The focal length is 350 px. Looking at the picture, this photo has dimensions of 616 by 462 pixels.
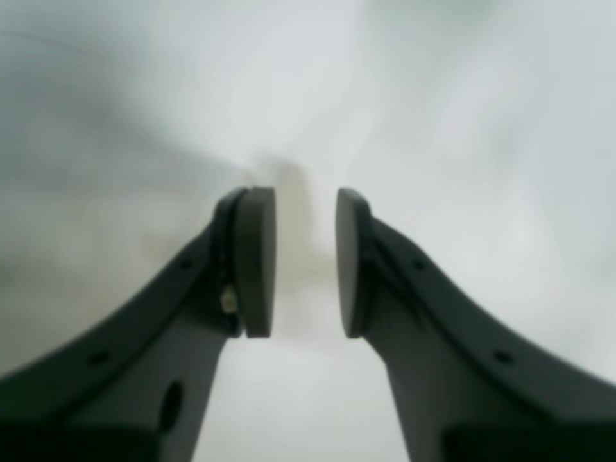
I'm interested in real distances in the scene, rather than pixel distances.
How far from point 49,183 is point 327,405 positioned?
0.170m

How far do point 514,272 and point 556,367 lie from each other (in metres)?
0.118

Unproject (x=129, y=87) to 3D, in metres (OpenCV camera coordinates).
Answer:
(-0.080, -0.064, 0.156)

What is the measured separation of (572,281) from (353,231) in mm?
126

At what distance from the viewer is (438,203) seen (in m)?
0.156

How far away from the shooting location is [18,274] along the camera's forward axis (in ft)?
0.561

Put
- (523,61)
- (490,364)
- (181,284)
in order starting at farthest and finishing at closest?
1. (523,61)
2. (181,284)
3. (490,364)

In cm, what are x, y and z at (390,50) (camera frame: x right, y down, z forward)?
(3.5, -7.6, 14.8)

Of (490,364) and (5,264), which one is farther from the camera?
(5,264)

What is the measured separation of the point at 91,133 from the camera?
16.0cm

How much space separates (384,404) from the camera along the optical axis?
169mm

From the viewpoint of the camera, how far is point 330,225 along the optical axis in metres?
0.160

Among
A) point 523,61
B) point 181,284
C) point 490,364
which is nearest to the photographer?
point 490,364

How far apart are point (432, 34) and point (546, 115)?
5.9cm

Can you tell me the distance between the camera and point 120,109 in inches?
6.19

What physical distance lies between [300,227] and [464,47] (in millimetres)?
102

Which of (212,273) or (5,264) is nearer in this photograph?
(212,273)

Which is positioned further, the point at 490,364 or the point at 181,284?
the point at 181,284

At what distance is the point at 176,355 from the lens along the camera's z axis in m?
0.068

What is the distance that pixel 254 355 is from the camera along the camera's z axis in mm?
170

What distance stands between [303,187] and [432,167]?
57 millimetres

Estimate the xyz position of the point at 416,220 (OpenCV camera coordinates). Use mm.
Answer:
(48, -5, 157)

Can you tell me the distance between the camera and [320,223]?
0.160m
